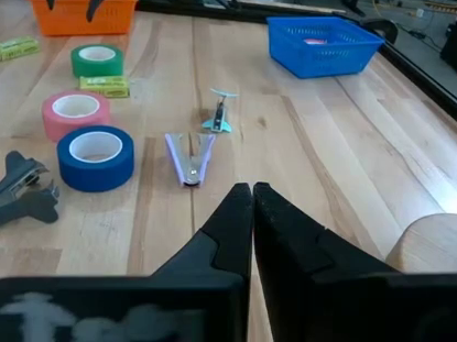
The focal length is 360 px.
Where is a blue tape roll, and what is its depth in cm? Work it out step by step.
Location: (96, 149)
Endpoints: (58, 158), (133, 158)
Size in pixels = 133 − 58 = 75 px
Actual size ≈ 5.6 cm
Depth = focal length × actual size ÷ size in pixels = 360 × 5.6 ÷ 75 = 26.9 cm
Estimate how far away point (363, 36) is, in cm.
55.9
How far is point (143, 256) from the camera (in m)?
0.244
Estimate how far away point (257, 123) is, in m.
0.402
